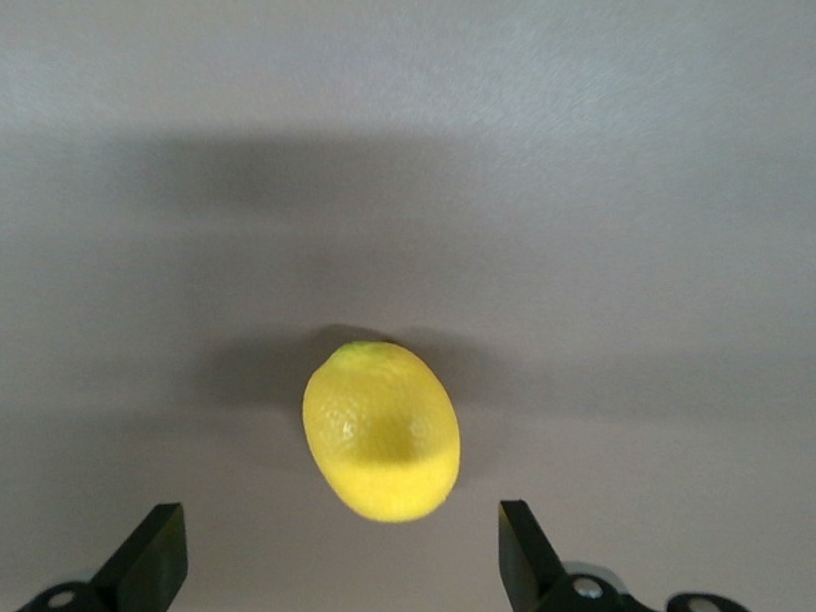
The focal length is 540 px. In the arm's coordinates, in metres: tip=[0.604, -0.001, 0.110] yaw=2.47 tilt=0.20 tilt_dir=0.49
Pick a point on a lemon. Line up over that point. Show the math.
Lemon: at (382, 450)
Going straight down, the gripper lands at: (362, 416)
Gap right in the picture: about 0.009 m
Gap up in the picture: about -0.012 m
Picture right, in the arm's axes = (cos(yaw), sin(yaw)) = (cos(2.47), sin(2.47)) = (-0.783, 0.622)
Picture up, in the arm's axes = (-sin(yaw), cos(yaw)) = (-0.622, -0.783)
Move = gap right * picture right + gap up * picture up = 0.009 * (-0.783, 0.622) + (-0.012) * (-0.622, -0.783) = (0.000, 0.015) m
Target = tip + move = (0.604, -0.001) + (0.000, 0.015) = (0.604, 0.014) m
Distance to move = sqrt(0.000^2 + 0.015^2) = 0.015 m
Already lined up (within 0.02 m)? 0.015 < 0.02, so yes
